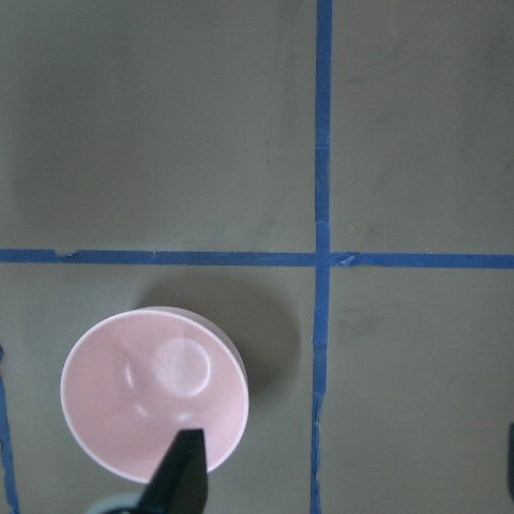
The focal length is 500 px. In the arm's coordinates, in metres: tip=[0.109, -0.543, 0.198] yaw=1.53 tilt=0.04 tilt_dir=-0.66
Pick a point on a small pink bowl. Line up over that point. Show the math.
Small pink bowl: at (154, 372)
Going straight down, the gripper lands at: (342, 304)
Error right in the image ≈ -0.138 m
Error up in the image ≈ -0.050 m
Image right, in the arm's axes = (cos(yaw), sin(yaw)) = (cos(1.53), sin(1.53)) = (0.041, 0.999)
Image up, in the arm's axes = (-sin(yaw), cos(yaw)) = (-0.999, 0.041)
Move = error right × image right + error up × image up = -0.138 × (0.041, 0.999) + (-0.050) × (-0.999, 0.041) = (0.044, -0.140) m
New position = tip + move = (0.109, -0.543) + (0.044, -0.140) = (0.153, -0.683) m
Length of the move = √(0.044² + (-0.140)²) = 0.147 m
Already lined up (within 0.02 m)? 0.147 ≥ 0.02, so no
